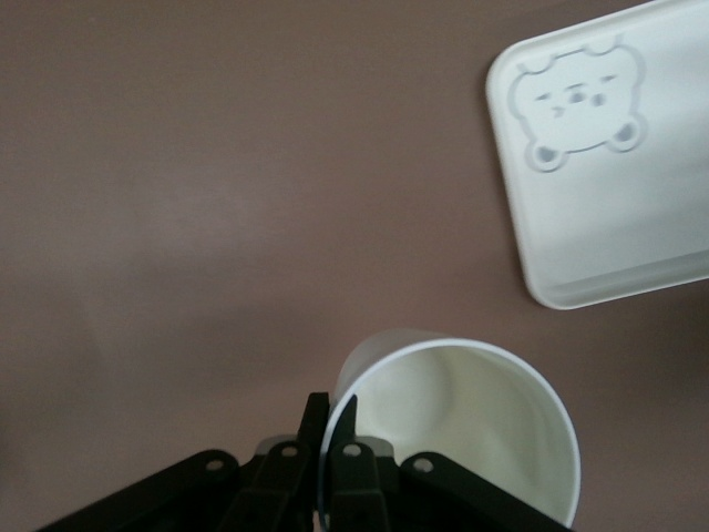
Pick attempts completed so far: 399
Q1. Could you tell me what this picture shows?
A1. A black gripper is at the rim of a white cup on a brown surface, with a white tray bearing an embossed bear design nearby.

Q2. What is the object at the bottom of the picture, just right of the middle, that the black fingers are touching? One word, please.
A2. Cup

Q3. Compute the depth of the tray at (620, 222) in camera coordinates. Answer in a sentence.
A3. Along the camera's viewing axis, the tray at (620, 222) is 14.0 in out.

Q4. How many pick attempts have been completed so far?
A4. 399 pick attempts

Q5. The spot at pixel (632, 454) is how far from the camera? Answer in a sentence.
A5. From where the picture was taken, the spot at pixel (632, 454) is about 15.5 in away.

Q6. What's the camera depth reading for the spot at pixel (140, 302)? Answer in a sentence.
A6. The distance from the camera to the spot at pixel (140, 302) is 16.1 in.

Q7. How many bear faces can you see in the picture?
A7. Just one

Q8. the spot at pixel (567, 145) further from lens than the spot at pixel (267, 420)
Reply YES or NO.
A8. NO

